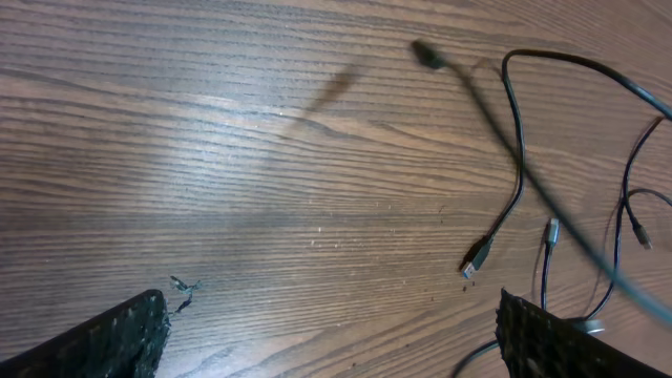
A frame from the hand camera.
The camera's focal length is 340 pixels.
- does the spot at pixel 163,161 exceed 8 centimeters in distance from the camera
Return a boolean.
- True
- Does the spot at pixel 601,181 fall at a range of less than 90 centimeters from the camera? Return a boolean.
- True
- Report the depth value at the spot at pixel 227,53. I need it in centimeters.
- Around 21.3 centimeters
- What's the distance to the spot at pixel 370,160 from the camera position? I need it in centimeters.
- Around 27.0 centimeters
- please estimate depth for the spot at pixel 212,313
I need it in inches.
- Around 8.8 inches
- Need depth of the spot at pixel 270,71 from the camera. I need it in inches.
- Around 8.9 inches
